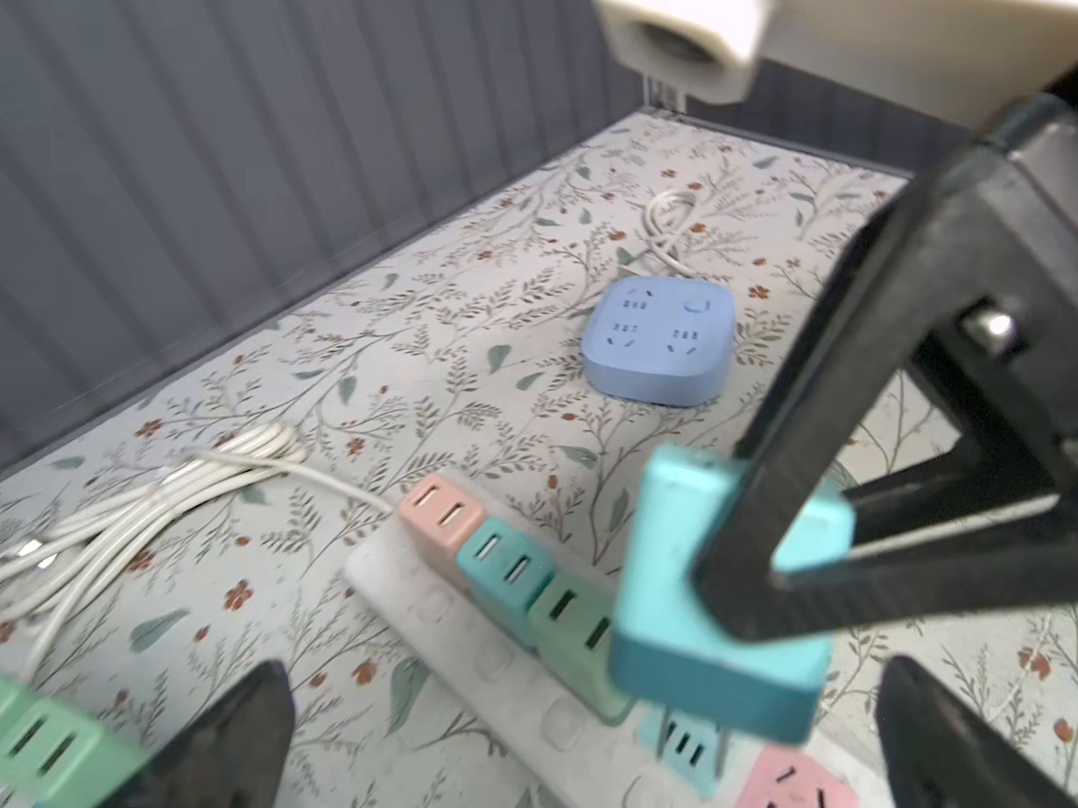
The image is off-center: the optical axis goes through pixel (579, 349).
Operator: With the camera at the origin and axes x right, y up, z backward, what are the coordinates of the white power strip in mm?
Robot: (-9, -144, -237)
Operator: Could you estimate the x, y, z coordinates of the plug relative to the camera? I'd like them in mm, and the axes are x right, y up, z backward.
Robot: (24, -51, -109)
